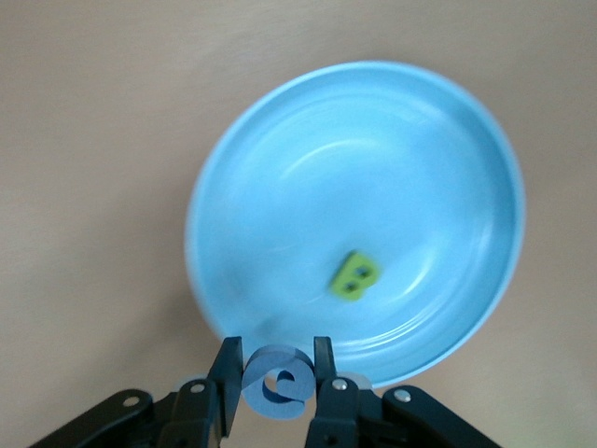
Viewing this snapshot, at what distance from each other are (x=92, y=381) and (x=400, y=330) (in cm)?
20.7

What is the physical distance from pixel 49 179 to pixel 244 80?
0.123 meters

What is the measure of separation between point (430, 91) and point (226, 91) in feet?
0.372

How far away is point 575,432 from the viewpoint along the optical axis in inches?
12.13

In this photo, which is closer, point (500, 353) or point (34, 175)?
point (34, 175)

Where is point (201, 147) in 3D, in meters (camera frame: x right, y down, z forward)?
(-0.057, -0.045, 0.207)

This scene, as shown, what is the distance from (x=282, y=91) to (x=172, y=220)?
3.90 inches

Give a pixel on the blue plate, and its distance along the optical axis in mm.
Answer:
[280,149], 208 mm

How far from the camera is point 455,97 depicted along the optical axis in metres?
0.197

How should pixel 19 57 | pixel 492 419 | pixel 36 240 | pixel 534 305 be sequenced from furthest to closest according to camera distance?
pixel 492 419
pixel 534 305
pixel 36 240
pixel 19 57

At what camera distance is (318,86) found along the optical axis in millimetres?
192

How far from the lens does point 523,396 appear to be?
289 mm

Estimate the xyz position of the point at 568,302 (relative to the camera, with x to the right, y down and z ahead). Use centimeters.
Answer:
(20.3, 5.9, 27.1)

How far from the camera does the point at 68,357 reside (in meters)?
0.228

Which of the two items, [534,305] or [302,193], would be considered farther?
[534,305]

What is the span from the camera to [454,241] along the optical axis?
23.6cm

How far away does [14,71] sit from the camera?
0.185 m

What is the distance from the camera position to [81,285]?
218 mm
